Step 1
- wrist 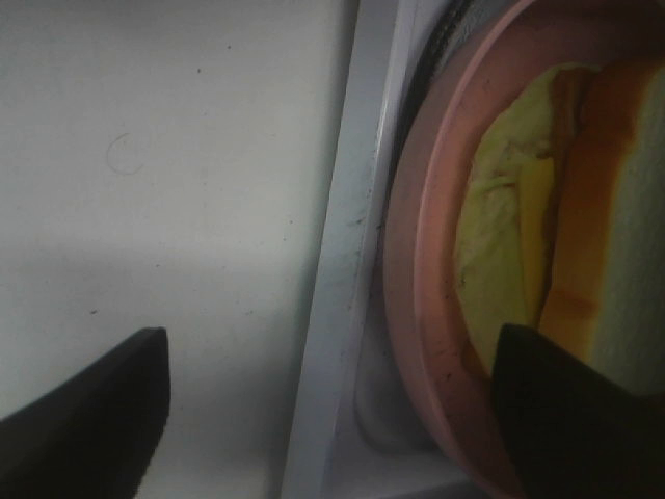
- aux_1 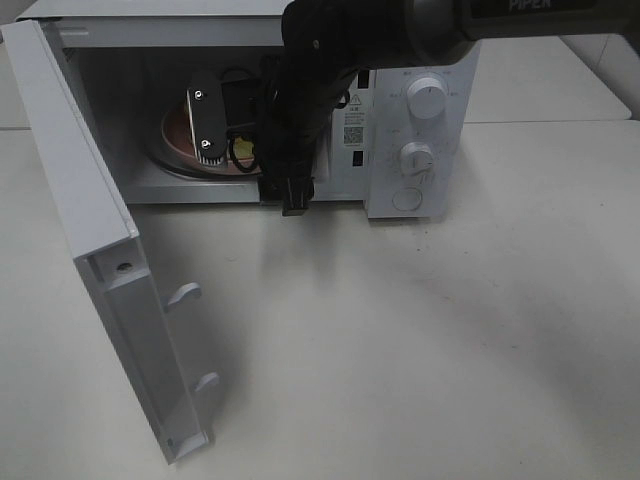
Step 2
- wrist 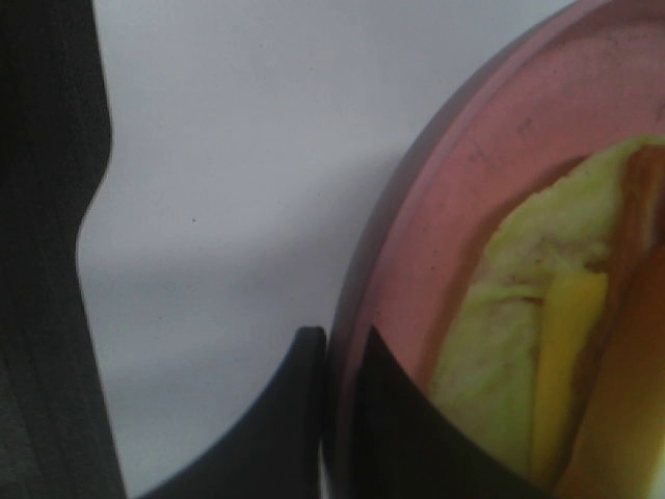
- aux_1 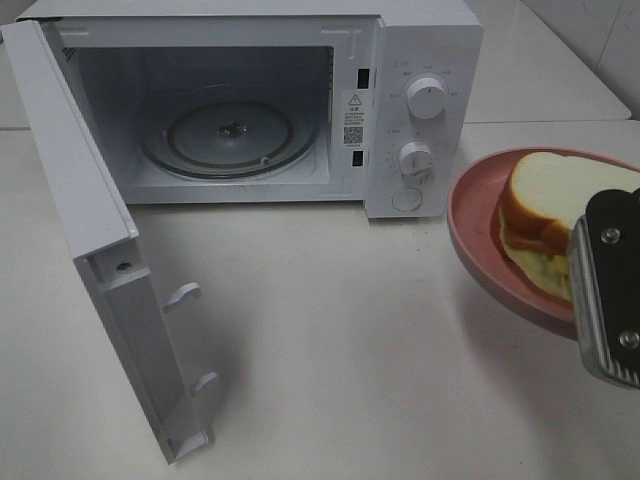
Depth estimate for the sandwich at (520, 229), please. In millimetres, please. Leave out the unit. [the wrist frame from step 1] 198
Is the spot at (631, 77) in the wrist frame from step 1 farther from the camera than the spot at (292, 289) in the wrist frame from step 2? no
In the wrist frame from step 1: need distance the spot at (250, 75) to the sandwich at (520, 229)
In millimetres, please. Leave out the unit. 124
